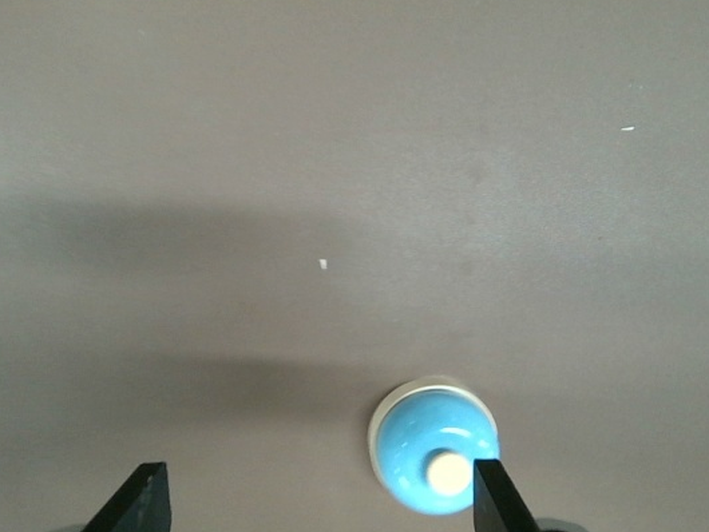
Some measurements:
Operator: In this picture, how far from the camera is the surface at (526, 262)?
A) 263 mm B) 125 mm
Robot: A
Operator: The surface at (229, 447) to the surface at (526, 262), how far?
A) 274 mm B) 178 mm
Robot: B
Operator: Give me the range from the camera to the surface at (229, 447).
A) 400 mm B) 261 mm
Robot: B
Operator: how far away is the surface at (384, 517) from the camera in this shot
A) 720 mm B) 440 mm C) 164 mm D) 269 mm
Robot: D
Operator: Give me the range from the camera to the surface at (491, 340).
A) 146 mm B) 265 mm
Robot: B
Operator: Let me know the depth of the surface at (415, 68).
A) 253 mm B) 126 mm
Robot: A
Operator: Give an estimate of the distance between the surface at (491, 340) and the surface at (628, 242).
A) 20 mm B) 86 mm C) 41 mm
Robot: B
Operator: Tell me the distance between the camera and the surface at (365, 444).
A) 266 mm B) 475 mm C) 848 mm D) 1514 mm
Robot: A
